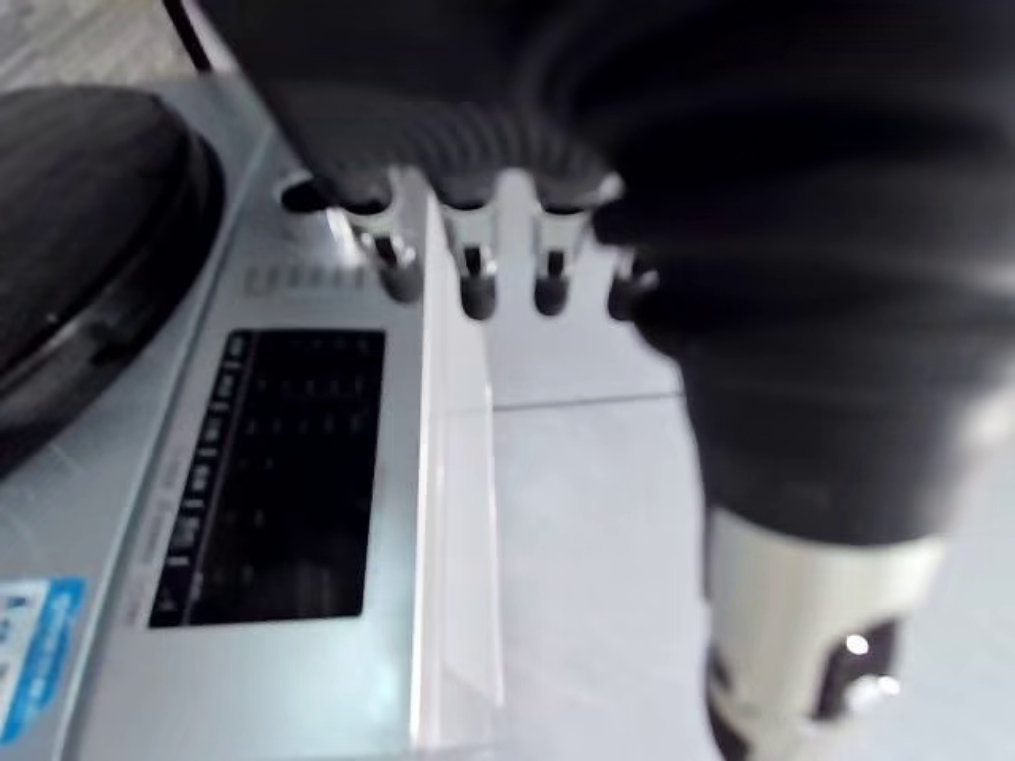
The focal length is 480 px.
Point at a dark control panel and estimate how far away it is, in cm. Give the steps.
Location: (271, 478)
Edge pixels: (190, 471), (371, 488)
Size in the image = √((371 − 190)² + (488 − 471)²) = 182 px
Real size ≈ 8.9 cm
Distance from the camera = focal length × real size ÷ size in the image = 480 × 8.9 ÷ 182 = 23.5 cm
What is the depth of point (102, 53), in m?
1.03
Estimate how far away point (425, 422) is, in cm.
25.7
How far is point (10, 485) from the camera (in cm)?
23.7
